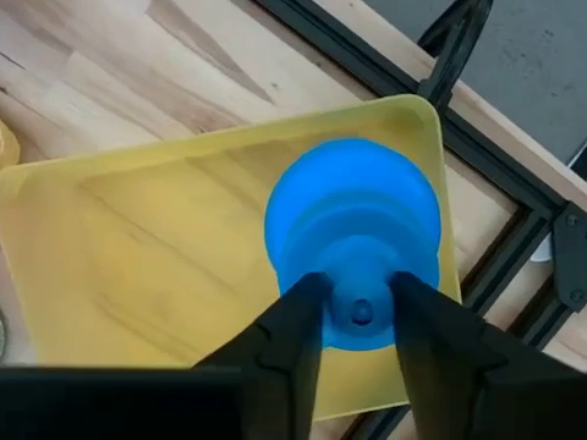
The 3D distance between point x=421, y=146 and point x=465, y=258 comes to 10.2 centimeters.
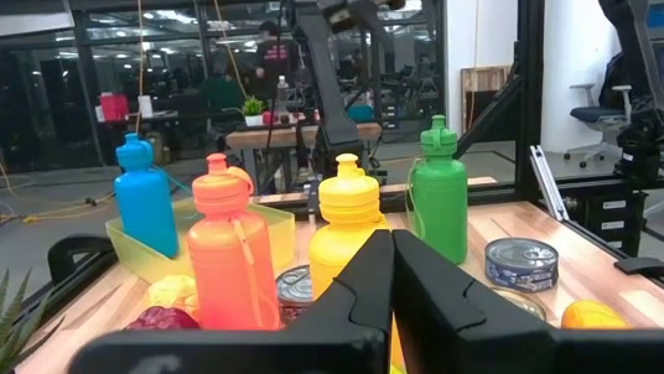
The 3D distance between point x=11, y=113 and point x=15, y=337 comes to 516.9 centimeters.
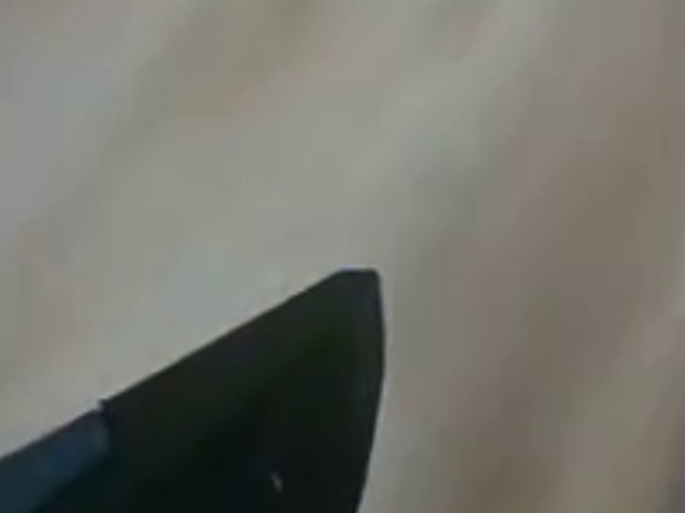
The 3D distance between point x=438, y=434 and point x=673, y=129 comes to 5.9 centimeters.
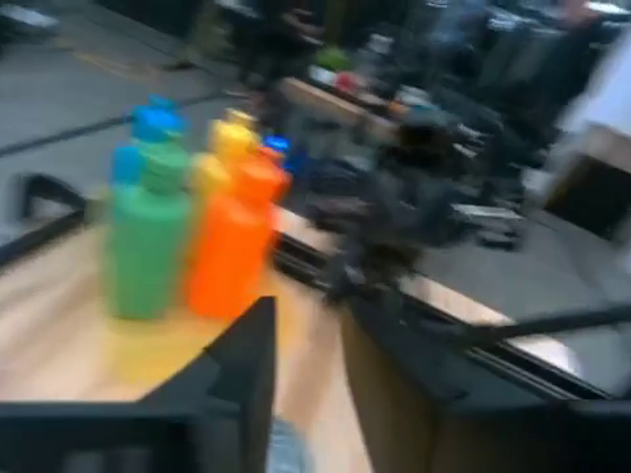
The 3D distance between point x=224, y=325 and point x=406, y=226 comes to 23.6 centimeters.
